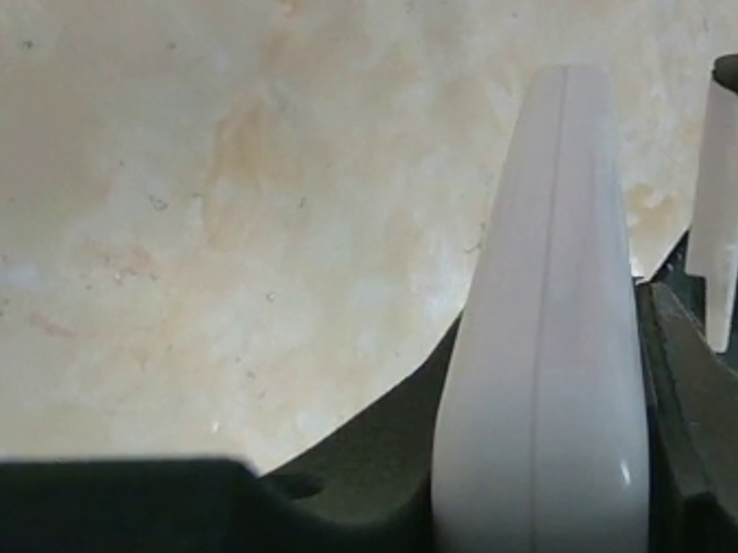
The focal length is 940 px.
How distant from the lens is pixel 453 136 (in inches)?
13.05

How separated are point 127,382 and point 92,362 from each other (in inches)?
0.46

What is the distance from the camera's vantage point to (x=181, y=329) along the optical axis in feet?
0.881

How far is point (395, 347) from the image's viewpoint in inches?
12.79

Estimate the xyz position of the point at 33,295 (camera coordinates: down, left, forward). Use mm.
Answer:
(3, 75, 240)

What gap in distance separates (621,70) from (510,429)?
0.360 meters

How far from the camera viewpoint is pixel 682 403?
0.087 m

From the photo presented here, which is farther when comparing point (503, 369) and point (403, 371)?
point (403, 371)

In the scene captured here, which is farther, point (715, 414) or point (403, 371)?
point (403, 371)

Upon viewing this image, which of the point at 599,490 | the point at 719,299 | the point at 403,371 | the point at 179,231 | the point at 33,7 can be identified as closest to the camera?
the point at 599,490

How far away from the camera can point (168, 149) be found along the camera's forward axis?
257mm

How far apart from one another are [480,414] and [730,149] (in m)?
0.127

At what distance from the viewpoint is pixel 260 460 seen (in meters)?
0.293

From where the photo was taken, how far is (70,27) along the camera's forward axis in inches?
9.26

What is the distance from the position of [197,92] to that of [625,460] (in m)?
0.211

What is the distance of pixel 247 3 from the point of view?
26.6 cm

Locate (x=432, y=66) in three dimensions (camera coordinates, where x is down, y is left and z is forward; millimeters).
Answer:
(-71, -22, 318)

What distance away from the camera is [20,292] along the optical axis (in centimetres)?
23.8

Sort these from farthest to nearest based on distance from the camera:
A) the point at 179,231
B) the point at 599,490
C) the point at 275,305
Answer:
the point at 275,305, the point at 179,231, the point at 599,490

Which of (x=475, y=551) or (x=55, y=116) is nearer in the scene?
(x=475, y=551)

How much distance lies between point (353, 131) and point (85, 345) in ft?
0.328

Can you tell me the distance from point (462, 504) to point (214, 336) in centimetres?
21.2

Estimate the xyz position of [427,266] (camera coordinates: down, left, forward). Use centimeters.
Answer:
(-0.4, -2.1, 33.1)
